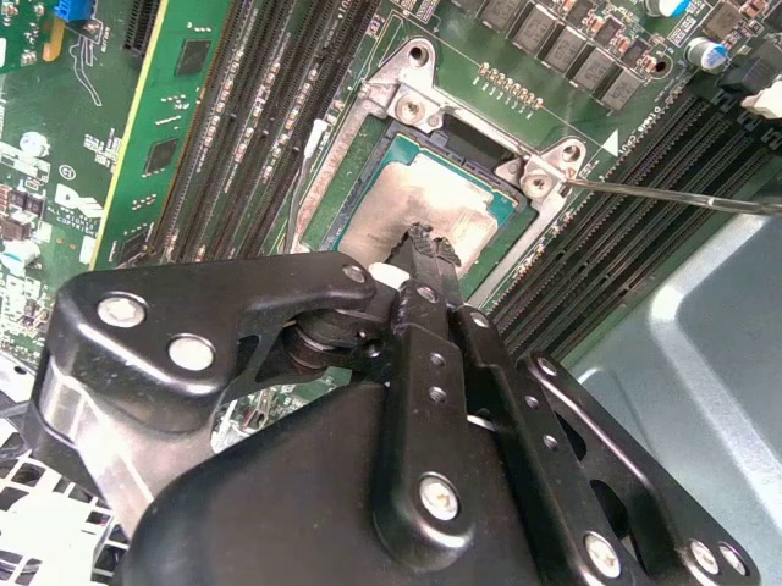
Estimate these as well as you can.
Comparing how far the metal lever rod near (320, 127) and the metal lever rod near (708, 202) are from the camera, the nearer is the metal lever rod near (708, 202).
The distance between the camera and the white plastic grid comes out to 22.4cm.
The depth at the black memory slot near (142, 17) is 12.4cm.
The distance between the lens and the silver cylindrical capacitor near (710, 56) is 12.8cm.
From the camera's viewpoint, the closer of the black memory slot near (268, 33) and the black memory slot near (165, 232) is the black memory slot near (268, 33).
